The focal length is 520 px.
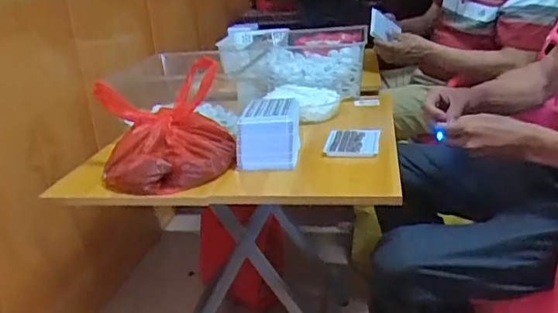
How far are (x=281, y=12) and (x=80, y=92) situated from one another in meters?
1.446

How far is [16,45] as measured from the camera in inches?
45.06

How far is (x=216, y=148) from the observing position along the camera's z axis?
919 millimetres

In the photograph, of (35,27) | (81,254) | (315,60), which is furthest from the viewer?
(315,60)

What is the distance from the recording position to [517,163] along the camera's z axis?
811 mm

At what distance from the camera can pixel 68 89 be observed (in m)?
1.239

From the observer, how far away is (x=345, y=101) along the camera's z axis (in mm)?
1247

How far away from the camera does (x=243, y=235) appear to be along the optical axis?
41.75 inches

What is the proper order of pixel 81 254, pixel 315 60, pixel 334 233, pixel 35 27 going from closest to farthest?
pixel 35 27 → pixel 81 254 → pixel 315 60 → pixel 334 233

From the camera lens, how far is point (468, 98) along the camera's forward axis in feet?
3.034

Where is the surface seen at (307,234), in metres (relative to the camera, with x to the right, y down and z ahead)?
(0.091, 0.250, 1.663)

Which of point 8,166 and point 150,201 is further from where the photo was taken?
point 8,166

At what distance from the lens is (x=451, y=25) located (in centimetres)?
142.4

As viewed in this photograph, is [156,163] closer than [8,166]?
Yes

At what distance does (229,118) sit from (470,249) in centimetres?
57.1

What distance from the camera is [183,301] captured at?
1.476 m

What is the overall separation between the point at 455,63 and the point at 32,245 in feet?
3.906

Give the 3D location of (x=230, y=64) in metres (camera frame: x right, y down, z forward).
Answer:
(-0.140, -0.266, 1.498)

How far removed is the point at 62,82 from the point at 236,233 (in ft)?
1.841

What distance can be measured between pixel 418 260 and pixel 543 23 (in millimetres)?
873

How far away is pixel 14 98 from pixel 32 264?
0.399m

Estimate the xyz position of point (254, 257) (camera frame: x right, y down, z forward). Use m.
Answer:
(-0.050, 0.208, 1.067)

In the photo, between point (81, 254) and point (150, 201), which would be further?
point (81, 254)
